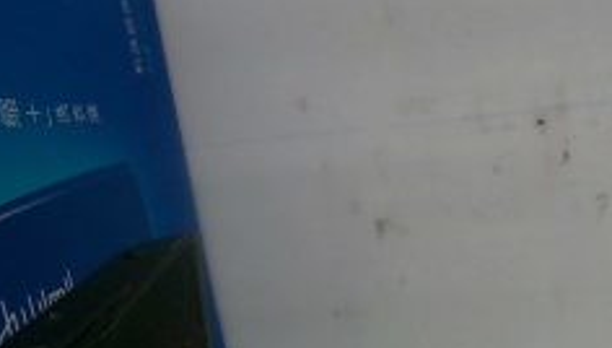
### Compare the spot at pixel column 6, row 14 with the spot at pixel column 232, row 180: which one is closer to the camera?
the spot at pixel column 6, row 14

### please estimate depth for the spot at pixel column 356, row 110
22.8cm

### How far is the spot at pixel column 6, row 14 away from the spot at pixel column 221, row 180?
10.6cm

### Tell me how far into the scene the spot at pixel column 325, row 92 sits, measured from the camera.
23.0cm

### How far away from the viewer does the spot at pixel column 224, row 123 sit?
24.0cm

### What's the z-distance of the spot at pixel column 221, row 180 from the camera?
24.3cm

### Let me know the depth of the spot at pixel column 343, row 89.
22.8cm

